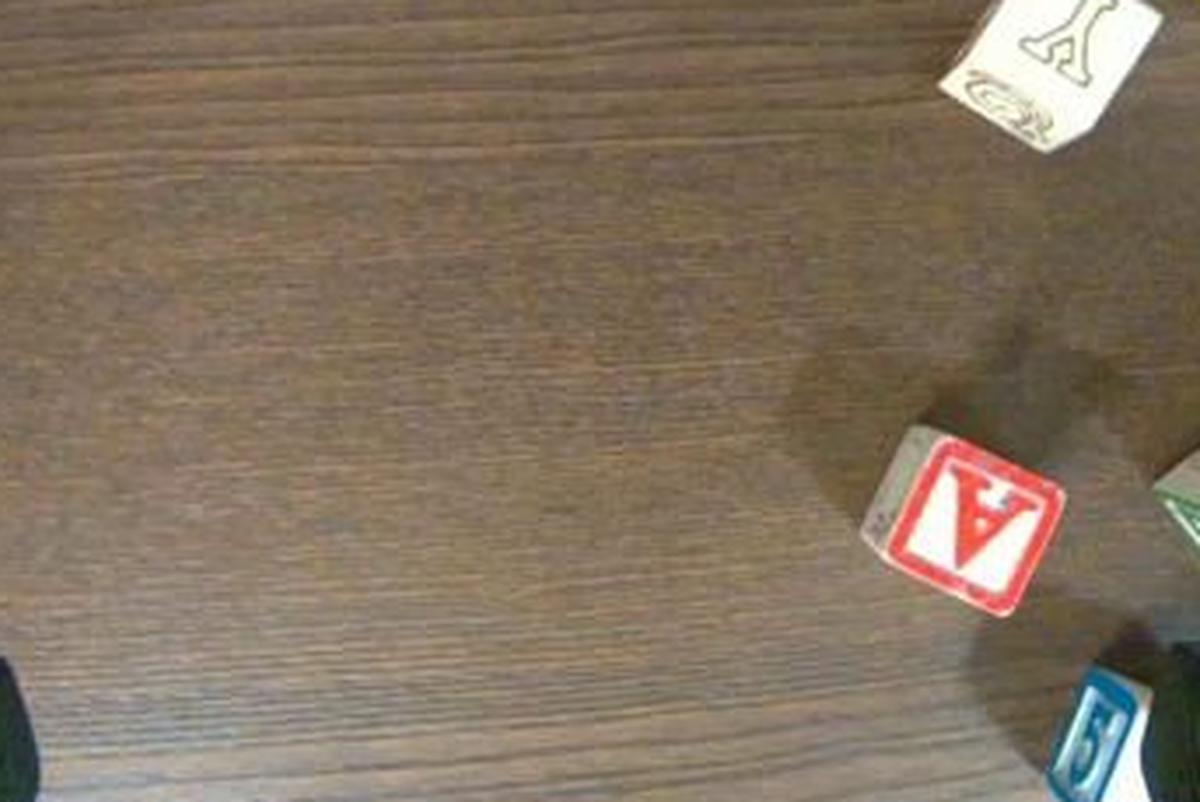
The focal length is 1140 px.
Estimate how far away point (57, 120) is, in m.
0.288
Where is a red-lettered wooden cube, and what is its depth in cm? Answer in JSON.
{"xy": [963, 516], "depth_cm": 24.0}
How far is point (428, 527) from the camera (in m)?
0.278
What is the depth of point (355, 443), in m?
0.280
